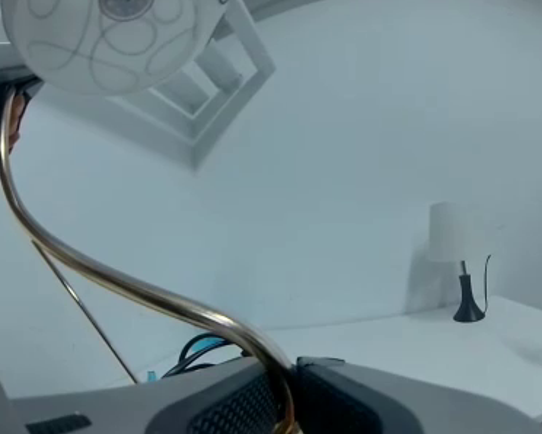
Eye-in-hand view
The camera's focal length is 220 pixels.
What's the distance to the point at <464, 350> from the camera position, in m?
The depth is 0.33 m.

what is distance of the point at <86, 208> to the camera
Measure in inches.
About 23 in.

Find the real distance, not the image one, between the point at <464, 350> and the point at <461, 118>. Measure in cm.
That's roughly 88 cm.

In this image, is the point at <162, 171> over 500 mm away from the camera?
yes

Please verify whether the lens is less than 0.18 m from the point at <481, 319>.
no

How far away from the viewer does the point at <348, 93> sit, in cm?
Close to 89 cm.

